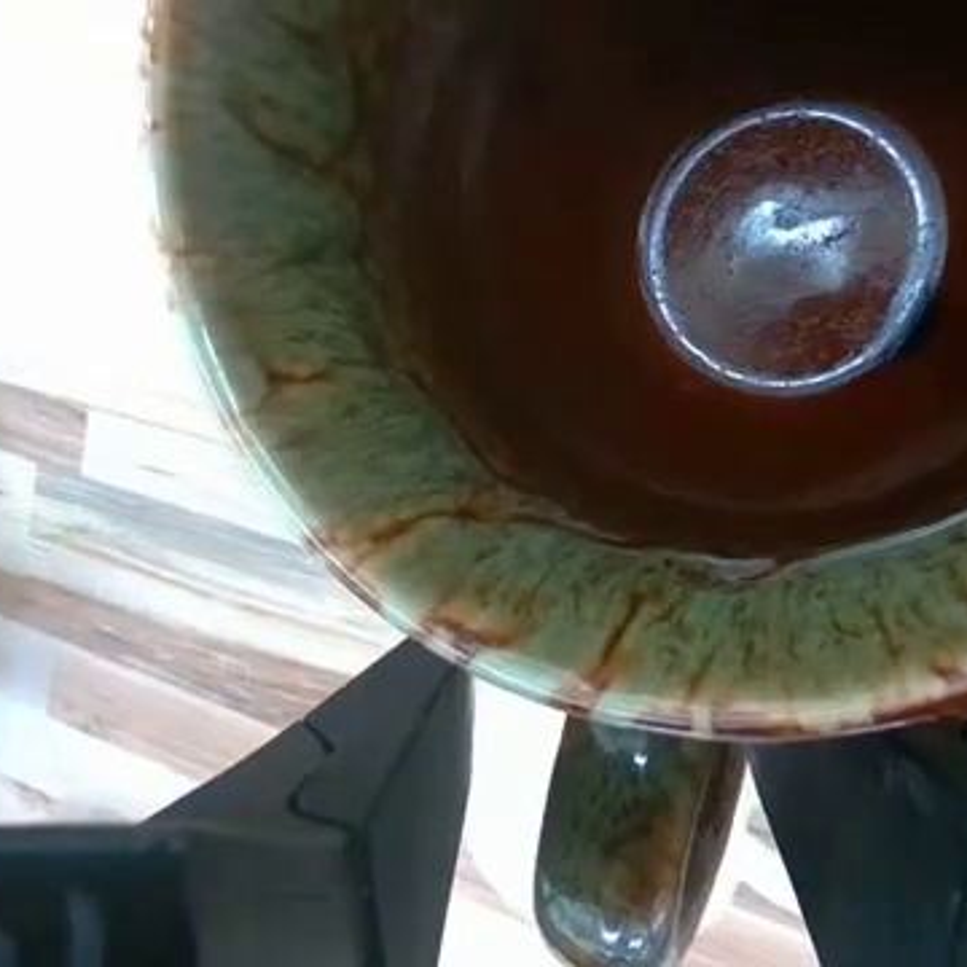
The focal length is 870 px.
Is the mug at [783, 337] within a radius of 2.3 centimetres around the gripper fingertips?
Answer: No
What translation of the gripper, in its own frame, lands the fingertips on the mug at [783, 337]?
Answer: Right by 2.8 centimetres, up by 3.1 centimetres, forward by 3.2 centimetres
